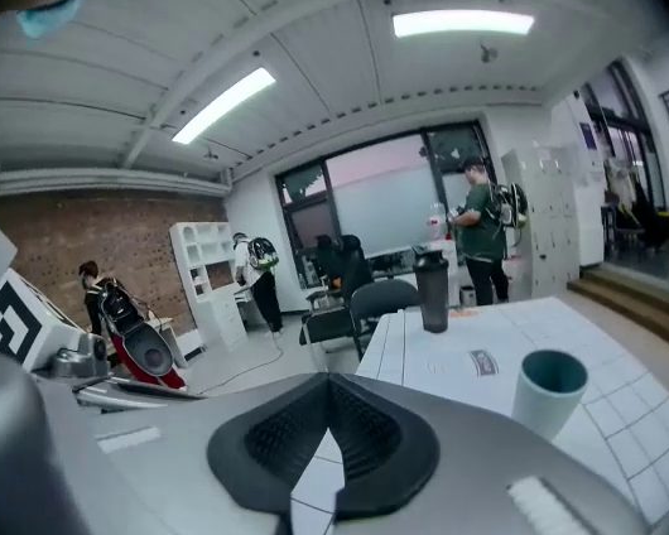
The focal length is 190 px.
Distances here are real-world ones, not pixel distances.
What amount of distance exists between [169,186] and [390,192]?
3.233m

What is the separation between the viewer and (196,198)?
2.723 metres

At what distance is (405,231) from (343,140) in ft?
5.509

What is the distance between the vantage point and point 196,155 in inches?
87.36

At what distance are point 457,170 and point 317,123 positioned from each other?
2173mm

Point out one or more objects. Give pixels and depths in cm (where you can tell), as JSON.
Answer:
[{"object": "cup", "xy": [545, 391]}, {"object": "dark bottle", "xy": [433, 289], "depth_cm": 44.8}]

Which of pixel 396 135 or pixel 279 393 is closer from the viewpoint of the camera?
pixel 279 393

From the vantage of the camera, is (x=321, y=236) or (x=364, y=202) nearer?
(x=321, y=236)

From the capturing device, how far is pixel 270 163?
286.5 cm

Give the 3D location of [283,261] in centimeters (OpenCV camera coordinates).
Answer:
(-86.4, -9.9, 315.7)

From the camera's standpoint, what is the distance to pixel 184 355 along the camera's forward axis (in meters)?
2.068

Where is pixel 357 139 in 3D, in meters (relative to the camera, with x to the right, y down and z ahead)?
(0.362, -1.971, 2.636)

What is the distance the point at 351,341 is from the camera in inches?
78.90

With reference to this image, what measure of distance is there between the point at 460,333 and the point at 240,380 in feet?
6.450

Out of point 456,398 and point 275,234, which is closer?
point 456,398

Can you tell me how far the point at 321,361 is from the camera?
1728 mm

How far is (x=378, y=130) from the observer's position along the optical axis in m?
2.457

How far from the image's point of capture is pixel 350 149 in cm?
283.2
